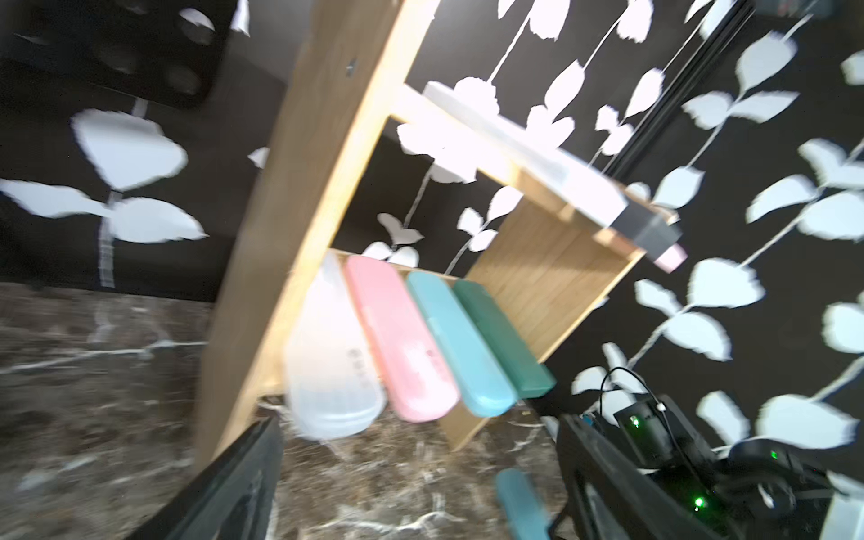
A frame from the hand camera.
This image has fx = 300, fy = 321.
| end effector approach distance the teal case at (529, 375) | 23 cm |
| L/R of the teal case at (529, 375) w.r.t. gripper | right |
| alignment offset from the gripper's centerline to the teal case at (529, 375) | 14 cm right and 21 cm down |
